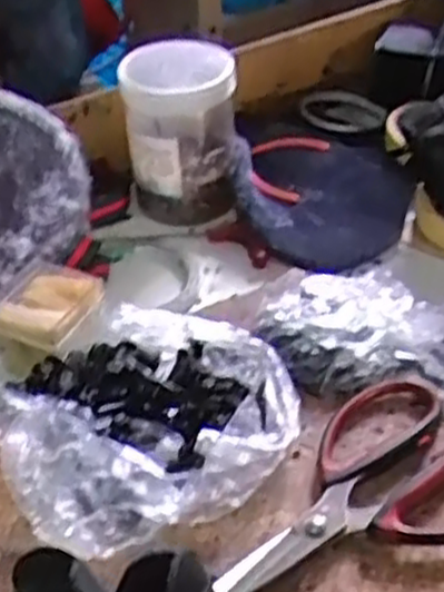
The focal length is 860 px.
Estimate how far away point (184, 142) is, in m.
0.634
